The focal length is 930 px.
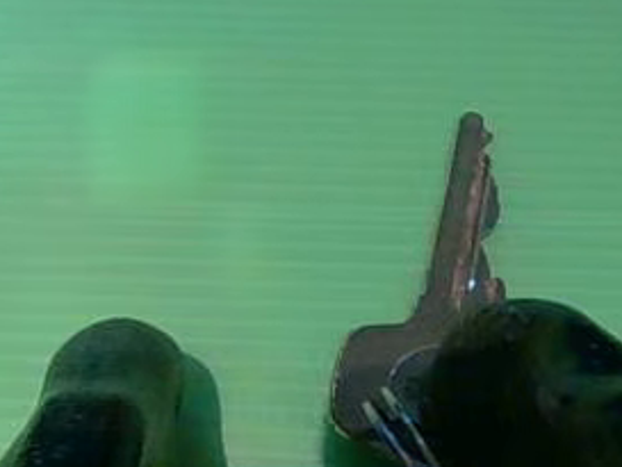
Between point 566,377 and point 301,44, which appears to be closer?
point 566,377

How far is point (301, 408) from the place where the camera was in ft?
0.36

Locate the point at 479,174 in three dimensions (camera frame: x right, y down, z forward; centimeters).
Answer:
(2.3, -0.8, 12.8)

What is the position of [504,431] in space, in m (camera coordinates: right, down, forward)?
(0.020, 0.020, 0.095)

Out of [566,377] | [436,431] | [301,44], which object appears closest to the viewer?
[566,377]

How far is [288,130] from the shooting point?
133mm

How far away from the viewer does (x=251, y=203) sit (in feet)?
0.41

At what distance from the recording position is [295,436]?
0.355 feet

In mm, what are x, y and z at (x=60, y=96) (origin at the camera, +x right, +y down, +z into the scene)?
(-36, -20, 134)

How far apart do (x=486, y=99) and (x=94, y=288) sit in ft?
0.20

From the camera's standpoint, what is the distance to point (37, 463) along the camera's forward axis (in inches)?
2.78

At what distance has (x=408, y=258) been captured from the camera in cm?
12.2

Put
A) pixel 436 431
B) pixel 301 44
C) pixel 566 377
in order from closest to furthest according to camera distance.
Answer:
pixel 566 377, pixel 436 431, pixel 301 44

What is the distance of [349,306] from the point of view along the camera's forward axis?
11.8 centimetres

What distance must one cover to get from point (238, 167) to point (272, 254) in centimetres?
1.5

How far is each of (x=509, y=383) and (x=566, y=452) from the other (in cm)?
1.6

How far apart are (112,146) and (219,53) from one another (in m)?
0.02

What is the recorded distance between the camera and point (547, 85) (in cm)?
13.9

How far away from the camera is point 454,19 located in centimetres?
14.5

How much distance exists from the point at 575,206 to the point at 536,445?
0.05 metres
